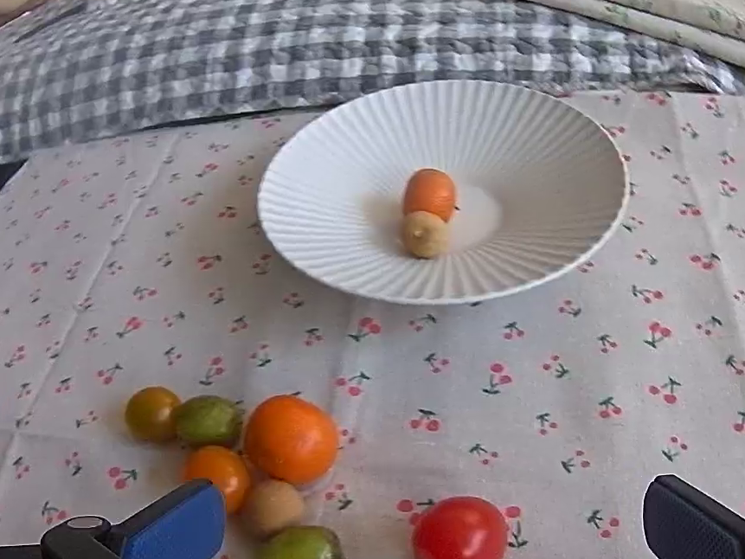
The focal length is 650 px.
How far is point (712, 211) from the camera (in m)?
0.382
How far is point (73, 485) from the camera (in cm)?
29.6
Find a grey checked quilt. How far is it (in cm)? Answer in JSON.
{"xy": [326, 8], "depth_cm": 51.5}
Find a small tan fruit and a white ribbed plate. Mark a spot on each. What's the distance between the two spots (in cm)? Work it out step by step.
Small tan fruit: at (422, 231), depth ≈ 34.9 cm
White ribbed plate: at (537, 172), depth ≈ 39.4 cm
Gap in the image plane ≈ 8.4 cm
Depth gap = 39.4 - 34.9 = 4.5 cm
Distance = sqrt(gap in the image plane^2 + depth gap^2) = sqrt(8.4^2 + 4.5^2) = 9.5 cm
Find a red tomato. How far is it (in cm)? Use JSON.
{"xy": [460, 536], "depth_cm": 23.5}
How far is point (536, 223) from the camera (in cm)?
36.6
